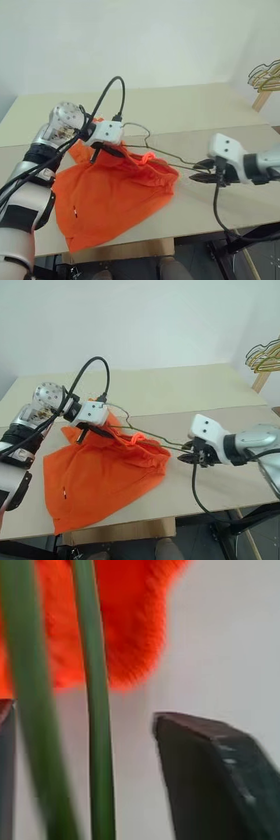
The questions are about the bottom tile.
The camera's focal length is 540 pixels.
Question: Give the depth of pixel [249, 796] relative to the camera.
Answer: 7.0 cm

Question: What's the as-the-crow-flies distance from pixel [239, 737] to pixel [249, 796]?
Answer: 1.2 cm

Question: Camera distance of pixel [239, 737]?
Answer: 8.0 cm

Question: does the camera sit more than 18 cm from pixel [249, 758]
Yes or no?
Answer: No

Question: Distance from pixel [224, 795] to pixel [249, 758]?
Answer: 0.7 cm

